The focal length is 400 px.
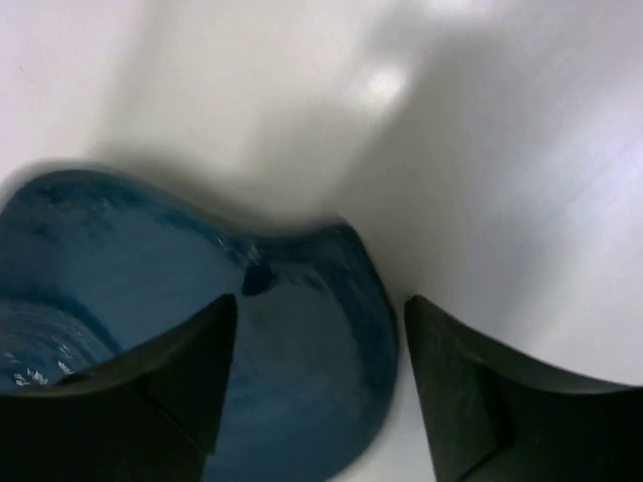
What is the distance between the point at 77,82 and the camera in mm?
140

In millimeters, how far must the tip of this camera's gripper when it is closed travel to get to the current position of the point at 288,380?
34

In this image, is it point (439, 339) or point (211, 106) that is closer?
point (439, 339)

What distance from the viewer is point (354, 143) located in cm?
12.8

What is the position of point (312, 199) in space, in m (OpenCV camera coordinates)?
(-0.006, -0.016, 0.139)

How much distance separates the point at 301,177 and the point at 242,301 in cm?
5.2

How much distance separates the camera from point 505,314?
141 mm

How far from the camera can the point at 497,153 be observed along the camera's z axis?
0.393ft

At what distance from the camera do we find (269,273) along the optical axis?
5.68 inches

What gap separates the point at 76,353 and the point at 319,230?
0.113 m

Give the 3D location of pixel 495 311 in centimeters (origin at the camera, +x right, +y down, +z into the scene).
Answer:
(6.0, 2.4, 14.1)

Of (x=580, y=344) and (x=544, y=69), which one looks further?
(x=580, y=344)

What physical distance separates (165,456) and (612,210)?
13.7 cm

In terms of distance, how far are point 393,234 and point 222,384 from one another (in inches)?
2.94

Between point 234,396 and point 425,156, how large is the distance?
116 mm

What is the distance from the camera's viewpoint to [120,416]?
0.206ft

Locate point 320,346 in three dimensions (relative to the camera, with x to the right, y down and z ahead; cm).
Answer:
(-0.3, 3.8, 14.9)

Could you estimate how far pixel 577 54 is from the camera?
10.5 cm

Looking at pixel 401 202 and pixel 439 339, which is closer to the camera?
pixel 439 339

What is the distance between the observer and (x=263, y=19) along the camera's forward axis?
11.9cm

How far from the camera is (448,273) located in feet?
0.457

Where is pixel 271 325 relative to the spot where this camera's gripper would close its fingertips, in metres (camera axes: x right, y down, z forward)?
(-0.019, 0.009, 0.001)

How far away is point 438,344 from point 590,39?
0.091 meters

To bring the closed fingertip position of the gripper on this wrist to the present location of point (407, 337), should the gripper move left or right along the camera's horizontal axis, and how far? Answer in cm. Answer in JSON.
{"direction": "right", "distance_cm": 3.1}

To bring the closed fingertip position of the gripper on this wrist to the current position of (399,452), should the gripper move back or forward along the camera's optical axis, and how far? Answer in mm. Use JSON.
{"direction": "forward", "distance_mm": 23}
